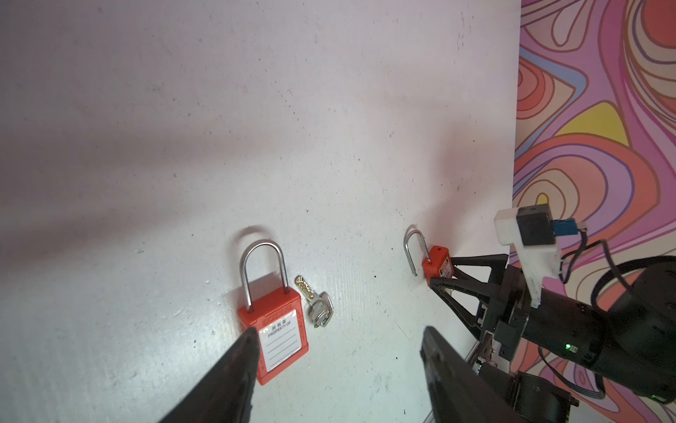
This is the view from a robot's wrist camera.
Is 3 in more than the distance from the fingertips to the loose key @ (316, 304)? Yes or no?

no

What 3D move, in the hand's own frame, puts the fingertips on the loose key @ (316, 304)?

0.7 in left, then 2.7 in down, then 3.2 in forward

